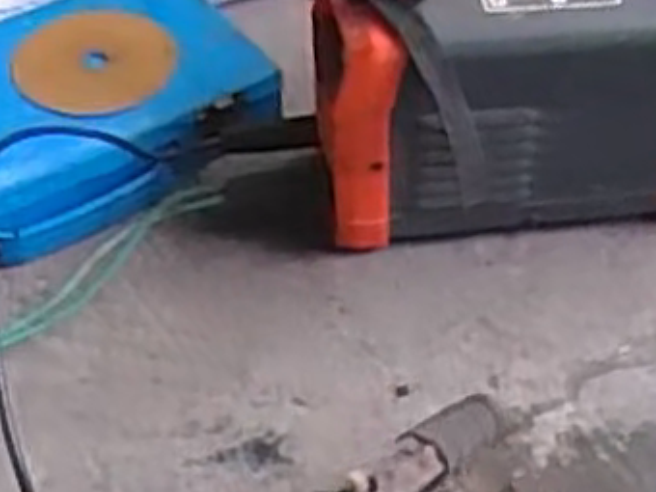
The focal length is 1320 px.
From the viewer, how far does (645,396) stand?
748 mm

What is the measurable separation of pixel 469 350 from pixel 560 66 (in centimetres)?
17.3

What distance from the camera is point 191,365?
0.764 meters

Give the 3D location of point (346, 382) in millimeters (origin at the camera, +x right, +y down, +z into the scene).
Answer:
(11, 78, 759)

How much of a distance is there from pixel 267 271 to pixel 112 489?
0.170 meters

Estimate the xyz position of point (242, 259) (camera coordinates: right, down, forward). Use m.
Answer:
(-0.051, 0.008, 0.818)

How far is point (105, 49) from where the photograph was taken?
87.0 centimetres

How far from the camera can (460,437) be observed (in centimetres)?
62.3

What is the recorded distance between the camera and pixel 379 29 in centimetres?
71.6

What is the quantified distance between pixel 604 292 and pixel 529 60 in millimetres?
163

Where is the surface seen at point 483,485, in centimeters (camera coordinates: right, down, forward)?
(8.4, 12.9, 70.8)

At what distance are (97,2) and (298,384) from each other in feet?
1.033

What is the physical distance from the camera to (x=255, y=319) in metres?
0.792

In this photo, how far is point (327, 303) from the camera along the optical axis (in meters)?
0.801

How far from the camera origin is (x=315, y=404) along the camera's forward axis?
749mm

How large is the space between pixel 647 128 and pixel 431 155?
13.2 centimetres

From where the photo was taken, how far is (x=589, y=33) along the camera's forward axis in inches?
28.59
